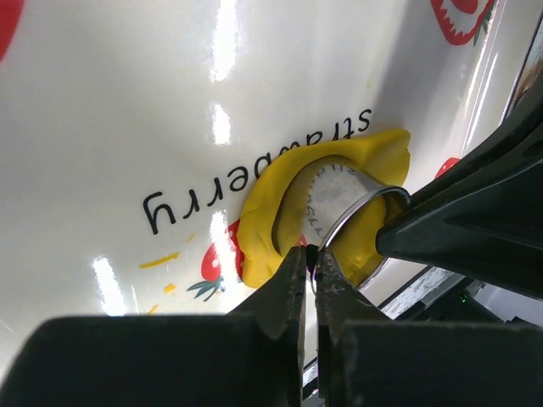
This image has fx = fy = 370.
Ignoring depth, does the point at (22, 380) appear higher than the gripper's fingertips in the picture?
No.
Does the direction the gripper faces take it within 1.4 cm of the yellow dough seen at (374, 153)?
No.
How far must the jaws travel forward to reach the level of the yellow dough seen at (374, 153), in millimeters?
About 55 mm.
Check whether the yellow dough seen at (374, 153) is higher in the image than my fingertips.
Yes.
